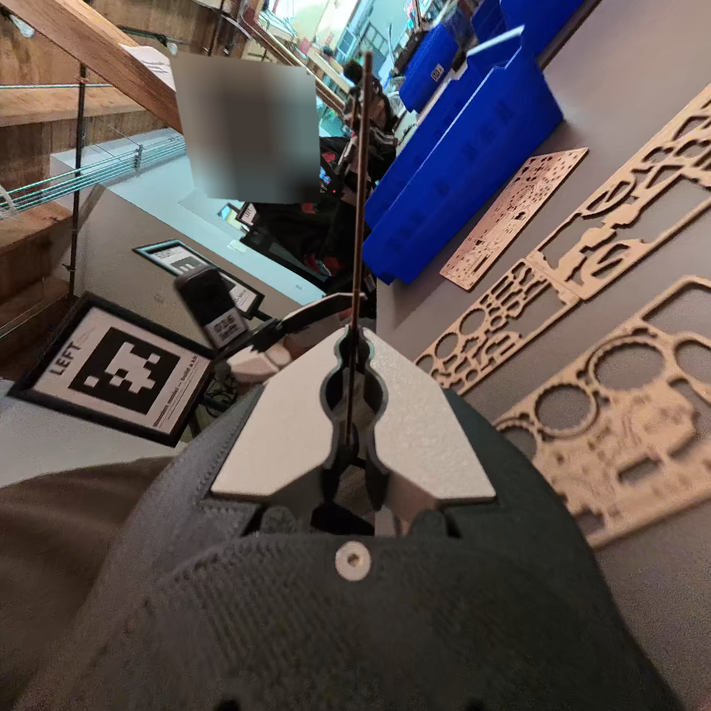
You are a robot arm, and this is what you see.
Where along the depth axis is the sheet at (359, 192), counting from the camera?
About 4.6 in
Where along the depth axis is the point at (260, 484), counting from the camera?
About 2.6 in
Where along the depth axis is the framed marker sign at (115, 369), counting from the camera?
About 25.9 in
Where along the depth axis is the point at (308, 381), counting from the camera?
About 3.8 in
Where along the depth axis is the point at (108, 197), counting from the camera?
About 137.3 in
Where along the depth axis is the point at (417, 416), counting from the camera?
About 3.3 in
